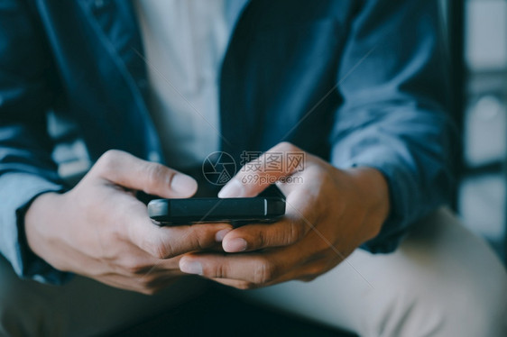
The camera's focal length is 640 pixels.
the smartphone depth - 18 inches.
